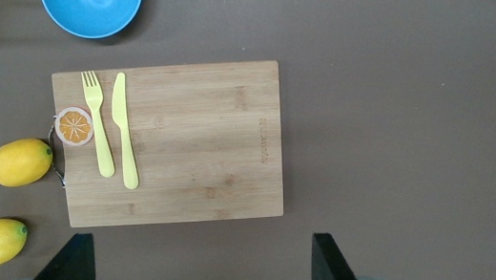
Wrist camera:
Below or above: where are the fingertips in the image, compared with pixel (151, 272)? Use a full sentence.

The fingertips appear above pixel (151, 272) in the image.

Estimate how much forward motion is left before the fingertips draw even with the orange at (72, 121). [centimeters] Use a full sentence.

The gripper's remaining advance to be level with the orange at (72, 121) is 37.8 centimeters.

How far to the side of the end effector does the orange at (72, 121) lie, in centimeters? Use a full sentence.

The left-right offset of the orange at (72, 121) with respect to the end effector is 21.7 centimeters left.

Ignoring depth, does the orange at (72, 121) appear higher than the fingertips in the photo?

Yes.

